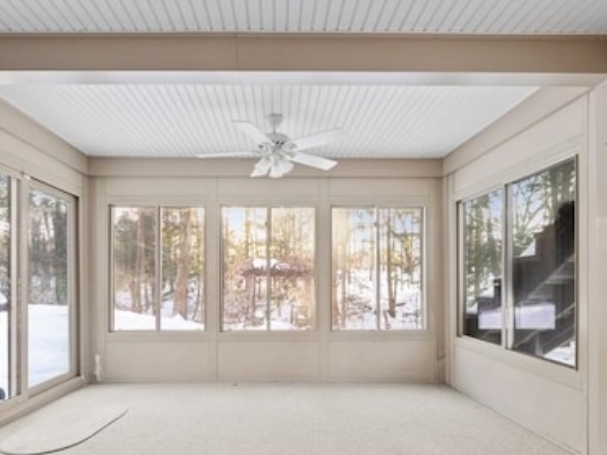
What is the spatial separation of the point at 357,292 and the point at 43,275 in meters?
3.67

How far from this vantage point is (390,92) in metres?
4.04

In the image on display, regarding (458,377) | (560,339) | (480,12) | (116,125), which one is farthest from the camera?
(458,377)

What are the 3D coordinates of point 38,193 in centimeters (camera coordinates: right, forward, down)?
(-274, 486, -33)

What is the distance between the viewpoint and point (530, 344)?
14.2 feet

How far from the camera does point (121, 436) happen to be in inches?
147

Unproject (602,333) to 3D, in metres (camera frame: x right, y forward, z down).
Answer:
(2.02, 3.30, 0.73)

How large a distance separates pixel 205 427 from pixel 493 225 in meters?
3.51

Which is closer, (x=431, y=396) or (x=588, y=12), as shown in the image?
(x=588, y=12)

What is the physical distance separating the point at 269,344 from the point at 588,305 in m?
3.57

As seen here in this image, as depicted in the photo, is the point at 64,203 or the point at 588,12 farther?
the point at 64,203

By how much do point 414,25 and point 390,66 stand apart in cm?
27

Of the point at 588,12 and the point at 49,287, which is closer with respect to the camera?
the point at 588,12

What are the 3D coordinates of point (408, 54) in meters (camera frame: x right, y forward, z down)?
(0.67, 3.27, -1.11)

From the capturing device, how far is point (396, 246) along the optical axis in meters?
6.25

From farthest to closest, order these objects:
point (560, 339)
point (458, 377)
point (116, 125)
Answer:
point (458, 377), point (116, 125), point (560, 339)

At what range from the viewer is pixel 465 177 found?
5.65 m

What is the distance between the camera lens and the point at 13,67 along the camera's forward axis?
123 inches

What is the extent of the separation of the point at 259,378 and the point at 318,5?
4.39m

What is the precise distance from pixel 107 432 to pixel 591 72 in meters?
4.49

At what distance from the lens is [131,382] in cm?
571

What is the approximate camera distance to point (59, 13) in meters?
2.90

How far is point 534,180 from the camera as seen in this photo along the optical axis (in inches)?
174
